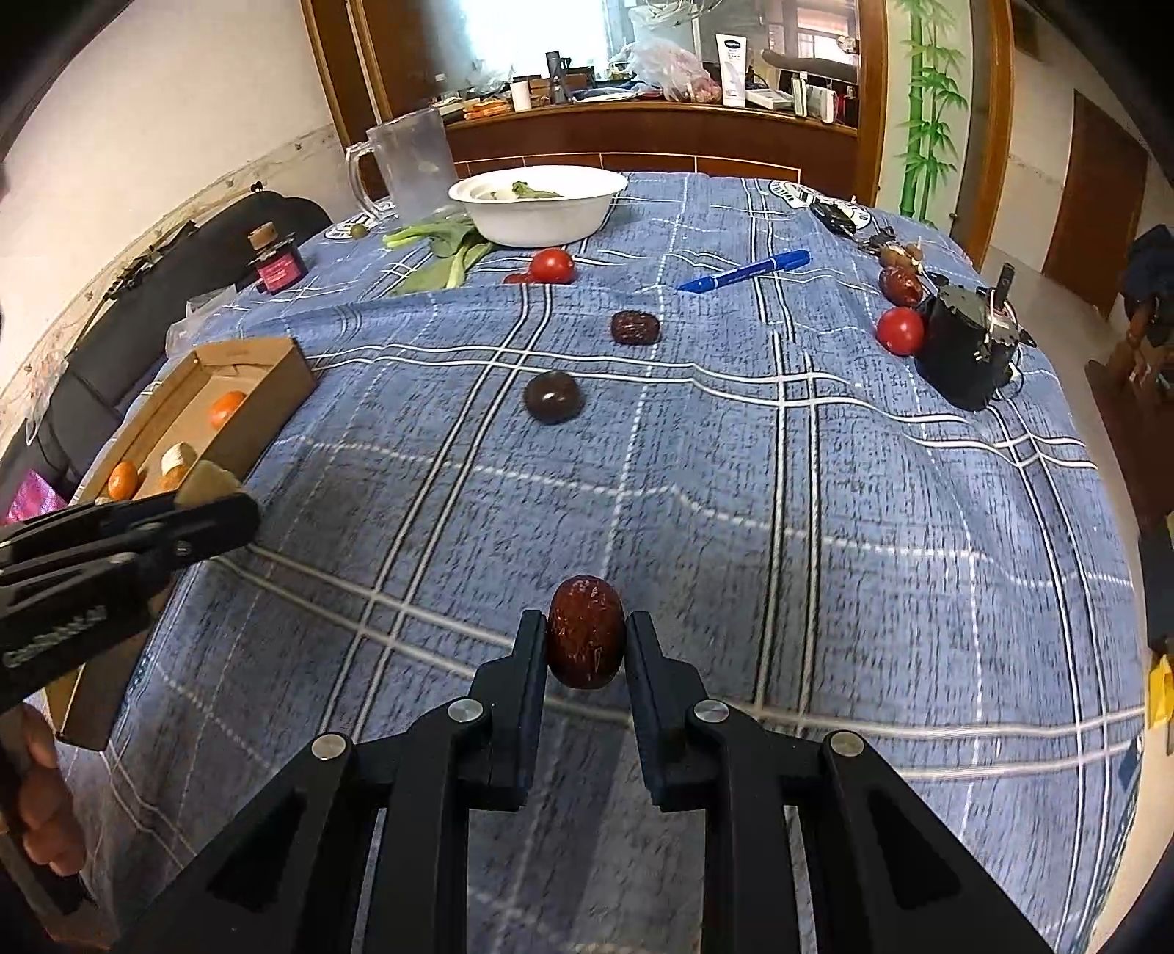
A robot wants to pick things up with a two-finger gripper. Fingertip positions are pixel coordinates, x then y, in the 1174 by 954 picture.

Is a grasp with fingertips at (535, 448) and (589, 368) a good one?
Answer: Yes

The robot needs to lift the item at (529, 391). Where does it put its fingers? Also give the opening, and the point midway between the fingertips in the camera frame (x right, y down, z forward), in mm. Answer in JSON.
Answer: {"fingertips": [[555, 451], [559, 363]], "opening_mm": 62, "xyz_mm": [-11, -49, 209]}

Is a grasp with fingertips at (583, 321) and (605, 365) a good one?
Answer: No

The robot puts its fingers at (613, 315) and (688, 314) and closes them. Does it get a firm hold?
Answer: No

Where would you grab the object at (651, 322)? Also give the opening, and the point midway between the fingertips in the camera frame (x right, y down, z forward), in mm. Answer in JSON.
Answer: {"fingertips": [[594, 332], [674, 328]], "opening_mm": 45, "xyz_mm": [30, -98, 238]}

